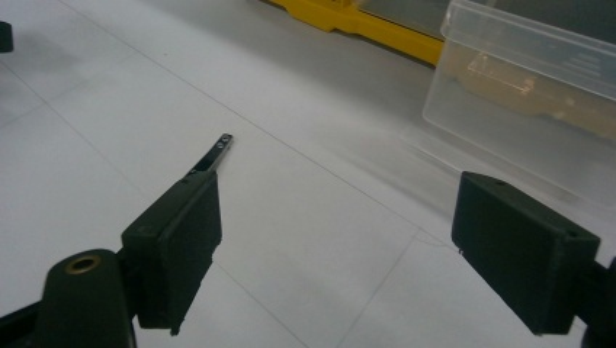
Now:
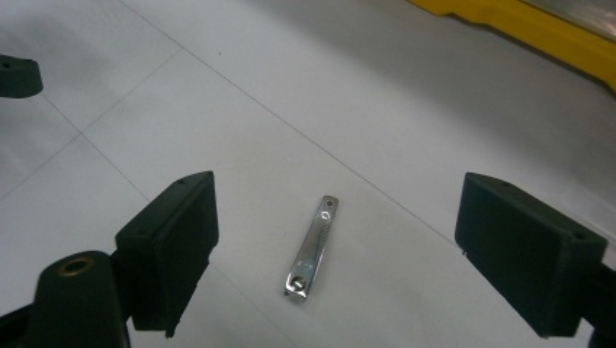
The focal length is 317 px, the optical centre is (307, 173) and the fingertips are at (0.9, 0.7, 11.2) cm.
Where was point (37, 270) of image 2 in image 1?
out of view
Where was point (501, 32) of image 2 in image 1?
[367, 38]
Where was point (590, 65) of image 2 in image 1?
[420, 53]
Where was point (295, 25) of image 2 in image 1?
[225, 38]
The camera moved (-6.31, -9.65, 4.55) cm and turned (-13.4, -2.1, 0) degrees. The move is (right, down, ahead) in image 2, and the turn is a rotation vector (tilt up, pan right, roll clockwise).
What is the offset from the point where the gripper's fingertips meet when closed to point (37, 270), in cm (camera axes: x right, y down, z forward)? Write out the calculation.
In image 1: out of view, so can't triangulate
Estimated depth ≈ 17.9 cm
Right of the camera ≈ -15.4 cm
Down from the camera ≈ 5.5 cm
From the fingertips = (right, down, depth) − fingertips = (-15.4, 5.5, 17.9) − (0.9, 0.7, 11.2) = (-16.3, 4.8, 6.7) cm
Would the fingertips close on that exact spot? no
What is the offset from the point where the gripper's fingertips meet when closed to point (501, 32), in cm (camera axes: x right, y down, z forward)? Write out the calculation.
In image 1: (367, 38)
Lens distortion: small
Corrected for the turn = (367, 38) rotated by (13.4, 2.1, 0) degrees = (389, -63)
Parallax in x = 389 − 501 = -112 px
Pixels from centre = 389 − 307 = 82 px
Depth = (focal length × move right − pixels from centre × move ahead) / parallax = (317 × (-6.31) − 82 × 4.55) / (-112) = (-2000.27 − 373.1) / (-112) = -2373.37 / (-112) = 21.2 cm
Right of the camera ≈ 13.2 cm
Down from the camera ≈ -9.6 cm
From the fingertips = (right, down, depth) − fingertips = (13.2, -9.6, 21.2) − (0.9, 0.7, 11.2) = (12.3, -10.3, 10.0) cm
Would the fingertips close on that exact spot? no
